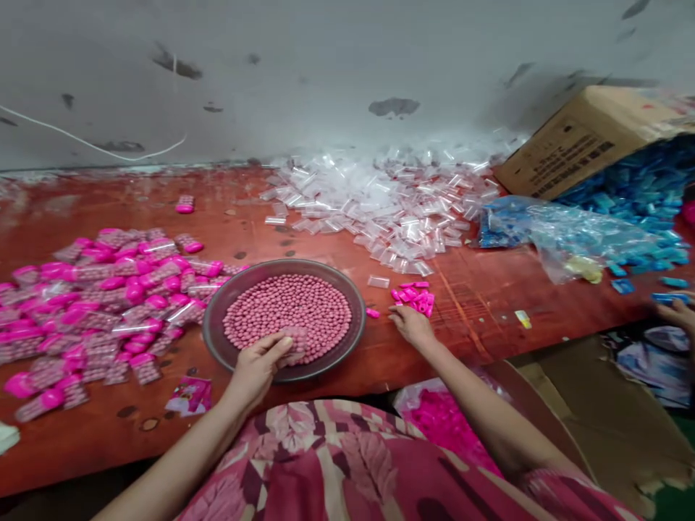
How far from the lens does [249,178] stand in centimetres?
71.2

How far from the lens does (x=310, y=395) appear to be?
1.547ft

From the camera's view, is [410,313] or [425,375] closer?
[410,313]

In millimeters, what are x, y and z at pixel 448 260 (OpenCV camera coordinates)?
(298, -1, 659)

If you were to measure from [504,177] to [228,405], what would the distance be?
3.665ft

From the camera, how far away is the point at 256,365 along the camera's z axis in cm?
30.2

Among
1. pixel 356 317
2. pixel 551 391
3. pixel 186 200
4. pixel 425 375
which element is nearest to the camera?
pixel 356 317

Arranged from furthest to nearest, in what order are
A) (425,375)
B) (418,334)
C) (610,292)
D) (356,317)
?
(610,292) > (425,375) > (356,317) > (418,334)

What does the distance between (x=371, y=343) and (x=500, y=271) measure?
0.48 metres

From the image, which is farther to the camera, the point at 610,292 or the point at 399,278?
the point at 610,292

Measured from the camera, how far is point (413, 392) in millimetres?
567

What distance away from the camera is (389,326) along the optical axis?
548 millimetres

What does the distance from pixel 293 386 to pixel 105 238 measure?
2.043ft

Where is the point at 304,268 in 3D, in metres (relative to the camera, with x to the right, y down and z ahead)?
(-0.099, 0.024, 0.518)

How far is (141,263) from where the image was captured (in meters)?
0.47

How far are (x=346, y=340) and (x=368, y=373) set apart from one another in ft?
0.45

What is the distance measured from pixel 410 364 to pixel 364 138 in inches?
37.16

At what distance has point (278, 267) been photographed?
1.706 feet

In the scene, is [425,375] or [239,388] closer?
[239,388]

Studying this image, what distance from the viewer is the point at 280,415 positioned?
0.30 meters

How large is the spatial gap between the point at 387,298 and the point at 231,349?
369 millimetres

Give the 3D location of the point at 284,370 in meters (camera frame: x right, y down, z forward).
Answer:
(-0.122, 0.285, 0.442)

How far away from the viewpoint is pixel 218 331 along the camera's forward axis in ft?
1.42
